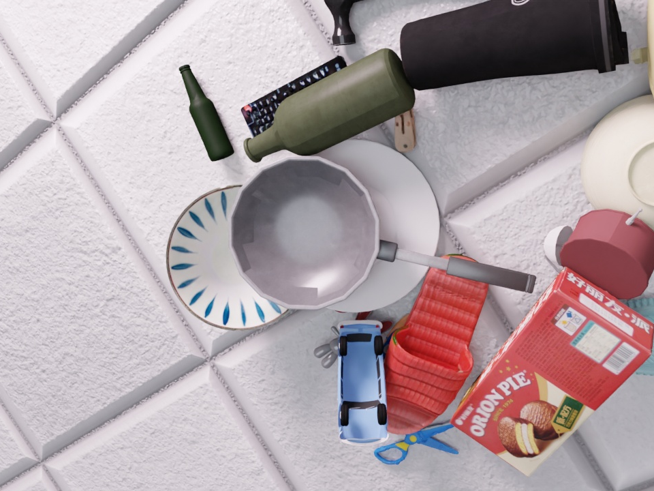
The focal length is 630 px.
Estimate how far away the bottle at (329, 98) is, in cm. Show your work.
Edge pixels: (244, 151), (405, 74)
True size ≈ 20.2 cm
Apparent size = √((405 − 244)² + (151 − 74)²) = 178 px
Distance = focal length × true size / apparent size = 630 × 20.2 / 178 = 71.5 cm
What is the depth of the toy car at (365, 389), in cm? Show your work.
Edge pixels: (357, 320), (363, 444)
True size ≈ 14.6 cm
Apparent size = √((363 − 357)² + (444 − 320)²) = 124 px
Distance = focal length × true size / apparent size = 630 × 14.6 / 124 = 74.2 cm
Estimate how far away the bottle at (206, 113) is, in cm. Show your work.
Edge pixels: (184, 65), (223, 159)
True size ≈ 12.9 cm
Apparent size = √((223 − 184)² + (159 − 65)²) = 102 px
Distance = focal length × true size / apparent size = 630 × 12.9 / 102 = 79.7 cm
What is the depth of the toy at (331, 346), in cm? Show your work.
Edge pixels: (316, 357), (388, 320)
True size ≈ 10.5 cm
Apparent size = √((388 − 316)² + (357 − 320)²) = 81 px
Distance = focal length × true size / apparent size = 630 × 10.5 / 81 = 81.7 cm
